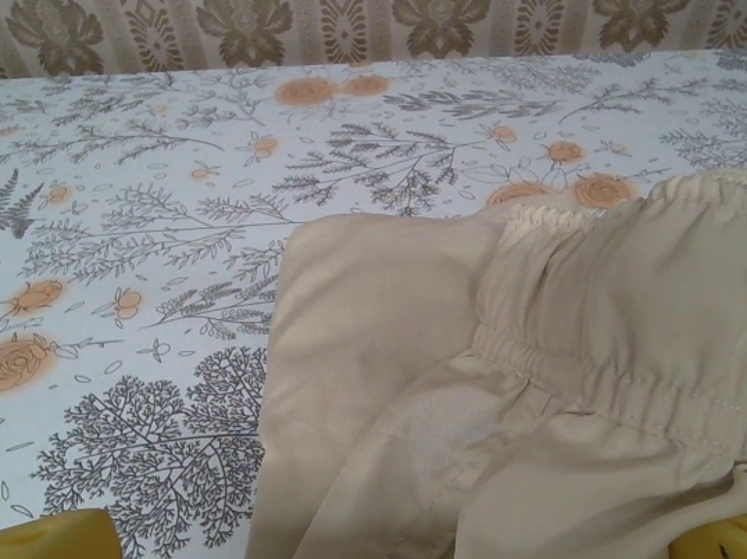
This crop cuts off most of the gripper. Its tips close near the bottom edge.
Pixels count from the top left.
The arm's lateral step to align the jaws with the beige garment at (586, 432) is 4 centimeters to the right.
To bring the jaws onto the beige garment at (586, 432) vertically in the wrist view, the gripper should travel 1 centimeter up.
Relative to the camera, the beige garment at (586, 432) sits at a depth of 10 centimeters.
